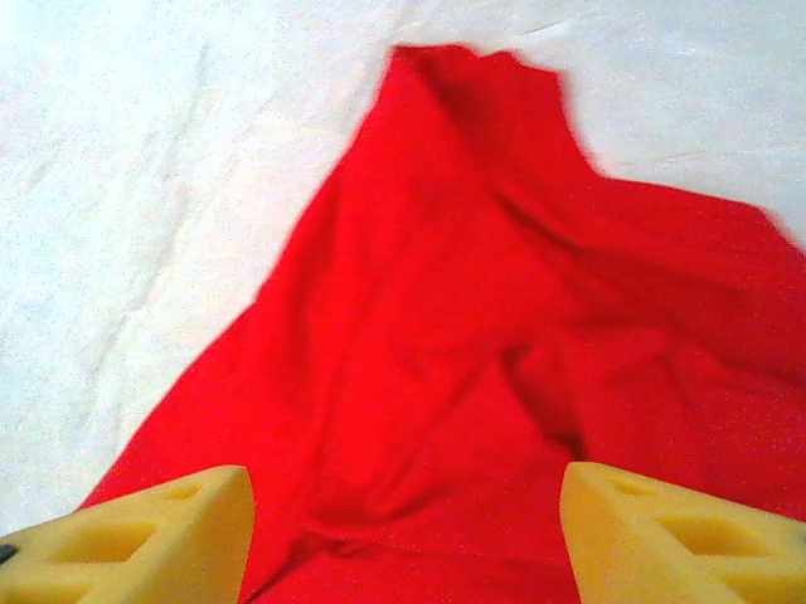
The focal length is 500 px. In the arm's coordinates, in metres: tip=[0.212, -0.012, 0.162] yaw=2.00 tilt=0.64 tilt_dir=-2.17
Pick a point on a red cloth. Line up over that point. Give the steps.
Red cloth: pixel (485, 313)
Spot straight below the gripper: (514, 403)
Error right in the picture ≈ -0.013 m
Error up in the picture ≈ 0.040 m
Picture right, in the arm's axes = (cos(yaw), sin(yaw)) = (cos(2.00), sin(2.00)) = (-0.416, 0.909)
Picture up, in the arm's axes = (-sin(yaw), cos(yaw)) = (-0.909, -0.416)
Move = error right × picture right + error up × picture up = -0.013 × (-0.416, 0.909) + 0.040 × (-0.909, -0.416) = (-0.031, -0.028) m
Target = tip + move = (0.212, -0.012) + (-0.031, -0.028) = (0.181, -0.040) m
Distance to move = √((-0.031)² + (-0.028)²) = 0.042 m
Lined up before moving (within 0.02 m)? 0.042 ≥ 0.02, so no
